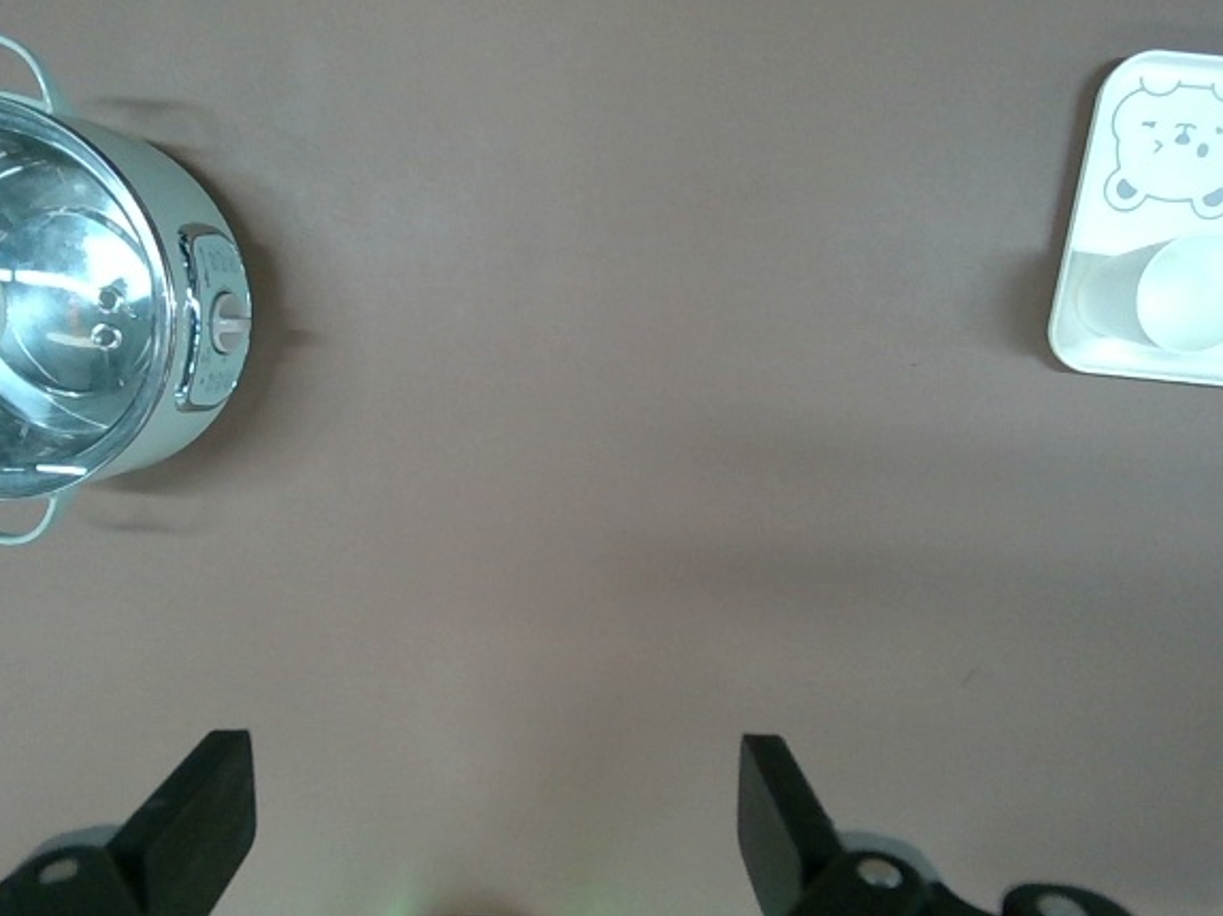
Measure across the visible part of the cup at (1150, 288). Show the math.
Physical size: about 6.2 cm
Opposite edges: (1150, 246), (1150, 344)
Apparent size = 344 - 246 = 98 px
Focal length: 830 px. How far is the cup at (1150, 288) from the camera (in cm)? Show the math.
Depth = focal length * physical size / apparent size = 830 * 6.2 / 98 = 52.5 cm
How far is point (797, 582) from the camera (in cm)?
65.2
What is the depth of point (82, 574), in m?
0.669
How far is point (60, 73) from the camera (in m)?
0.597
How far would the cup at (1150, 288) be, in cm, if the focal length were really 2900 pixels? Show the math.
Depth = focal length * physical size / apparent size = 2900 * 6.2 / 98 = 183.5 cm
